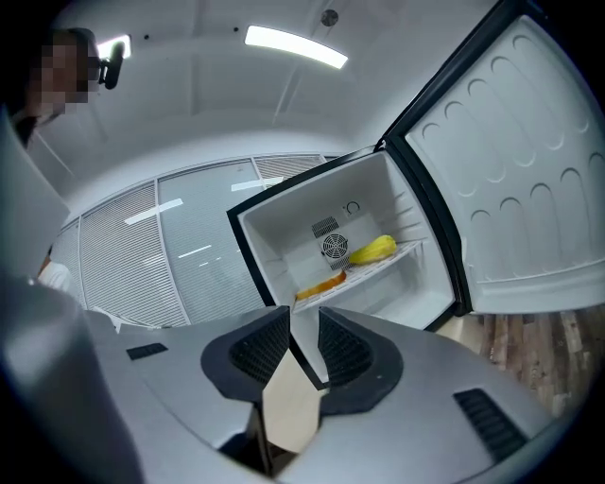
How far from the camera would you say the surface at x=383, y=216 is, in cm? 41.0 cm
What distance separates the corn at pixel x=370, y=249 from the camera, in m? 0.342 m
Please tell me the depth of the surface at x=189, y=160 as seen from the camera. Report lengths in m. 1.260 m
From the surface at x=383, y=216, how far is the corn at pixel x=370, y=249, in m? 0.142 m
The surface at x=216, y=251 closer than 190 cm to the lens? Yes
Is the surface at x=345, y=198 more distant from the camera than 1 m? No
